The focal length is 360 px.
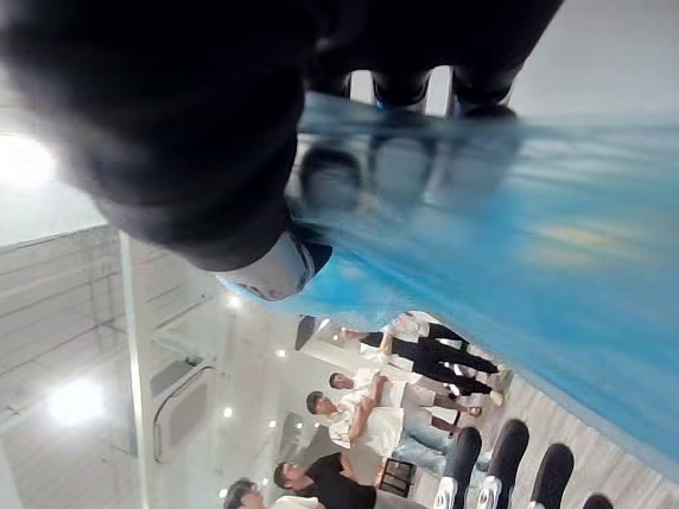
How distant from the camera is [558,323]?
0.264 ft

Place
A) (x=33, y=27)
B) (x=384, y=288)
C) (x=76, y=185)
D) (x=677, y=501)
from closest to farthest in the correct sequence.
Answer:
(x=33, y=27) < (x=76, y=185) < (x=384, y=288) < (x=677, y=501)

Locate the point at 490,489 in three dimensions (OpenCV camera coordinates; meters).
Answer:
(0.071, 0.110, 0.165)

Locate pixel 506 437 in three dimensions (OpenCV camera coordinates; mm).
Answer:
(85, 93, 181)

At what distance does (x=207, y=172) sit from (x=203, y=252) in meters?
0.02

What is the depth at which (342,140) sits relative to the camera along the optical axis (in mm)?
90

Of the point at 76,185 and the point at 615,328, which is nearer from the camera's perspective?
the point at 76,185

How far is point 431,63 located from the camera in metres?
0.07

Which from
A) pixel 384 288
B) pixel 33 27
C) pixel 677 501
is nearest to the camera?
pixel 33 27

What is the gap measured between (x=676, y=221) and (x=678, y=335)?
0.03 metres

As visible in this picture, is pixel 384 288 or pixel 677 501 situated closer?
pixel 384 288

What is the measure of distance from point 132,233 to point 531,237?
0.08m

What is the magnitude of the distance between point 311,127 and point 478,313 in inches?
2.47

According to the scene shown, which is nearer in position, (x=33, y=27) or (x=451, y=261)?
(x=33, y=27)

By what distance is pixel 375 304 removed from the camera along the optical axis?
128mm

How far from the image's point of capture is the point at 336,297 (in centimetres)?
12.3

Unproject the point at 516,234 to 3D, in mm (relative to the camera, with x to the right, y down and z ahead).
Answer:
(41, -5, 84)

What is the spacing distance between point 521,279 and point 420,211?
0.091 feet

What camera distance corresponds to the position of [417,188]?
0.285ft

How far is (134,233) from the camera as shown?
0.07m

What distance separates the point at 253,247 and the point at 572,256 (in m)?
0.07

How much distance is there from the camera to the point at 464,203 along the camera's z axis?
0.09 m

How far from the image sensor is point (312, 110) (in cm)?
9.1
